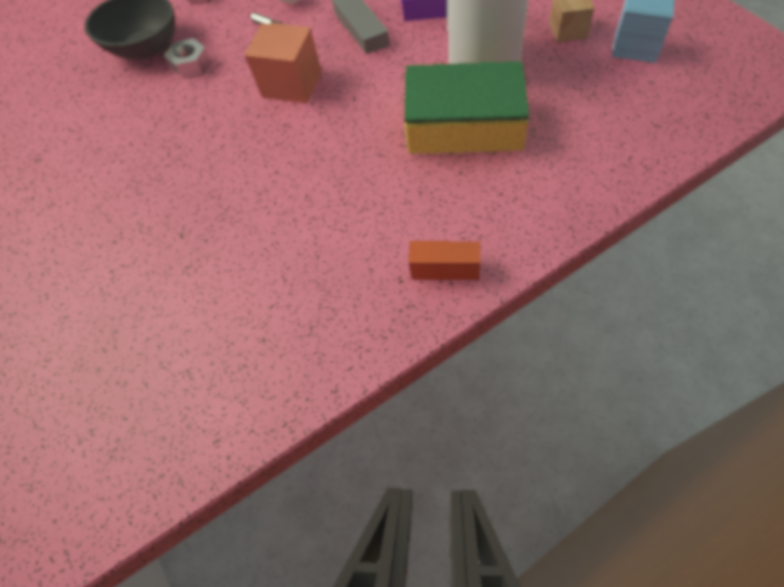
In image terms, is the mug left of the end effector? (yes/no)
No
How far ahead, along the approach direction, is the cube located at 284,62 from the gripper fingers (mm)?
374 mm
Is the gripper to the left of the sponge located at 465,106 in the image? (yes/no)
Yes
which way to nudge the arm for the cube located at 284,62, left or right
Left
Teleop check: in the wrist view, should I jog up or down to line up with the block located at 445,260, and how far (mm)?
Up: 14 mm
alignment move for the spot at 138,540 (mm)?
Left: 178 mm, down: 138 mm
The block located at 445,260, left or right of the fingertips, and how much (mm)?
Right: 5 mm
what correction lines the end effector up with the spot at 262,164? horizontal and vertical
(Unit: mm)
Left: 151 mm, up: 82 mm
